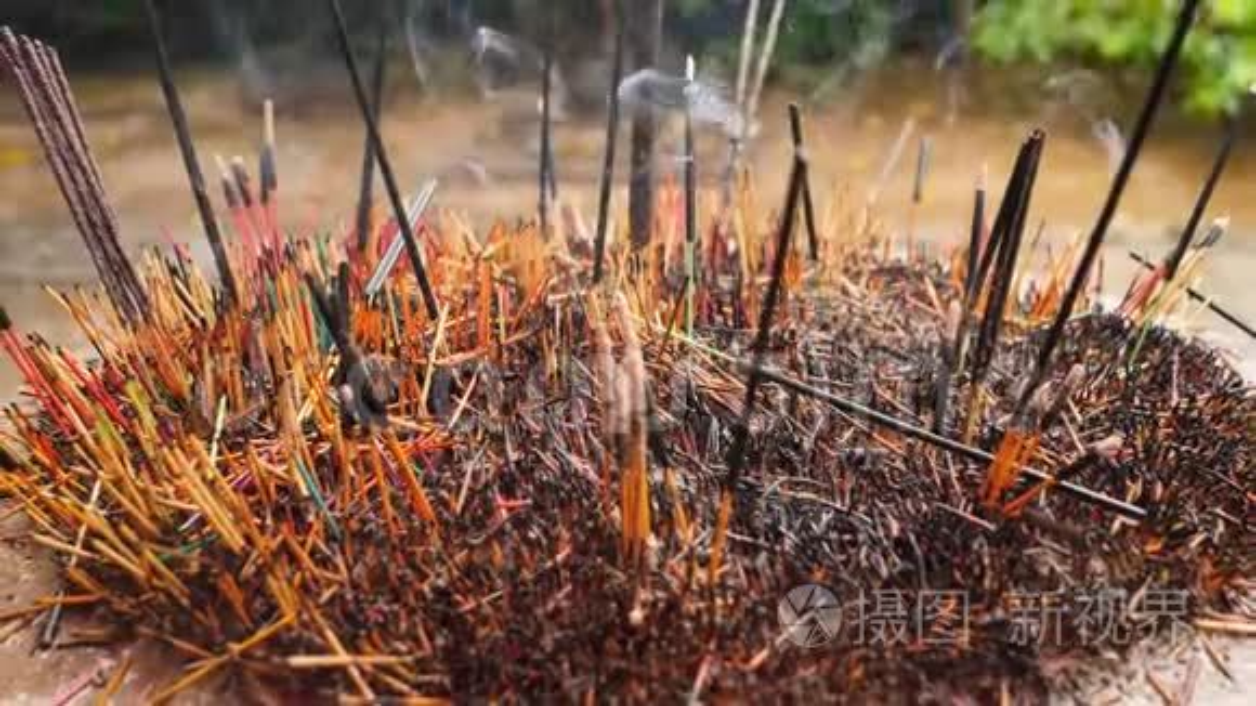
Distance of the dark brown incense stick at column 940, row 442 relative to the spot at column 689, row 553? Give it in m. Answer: roughly 0.132 m
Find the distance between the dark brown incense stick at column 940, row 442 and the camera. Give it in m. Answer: Maybe 0.812 m.
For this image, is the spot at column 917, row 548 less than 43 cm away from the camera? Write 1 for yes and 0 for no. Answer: 0
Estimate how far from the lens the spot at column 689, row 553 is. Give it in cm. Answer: It's 79.9 cm away.
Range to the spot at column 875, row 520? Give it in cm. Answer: I'd estimate 83.3 cm.
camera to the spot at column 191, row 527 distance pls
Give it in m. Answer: The spot at column 191, row 527 sits about 0.841 m away.
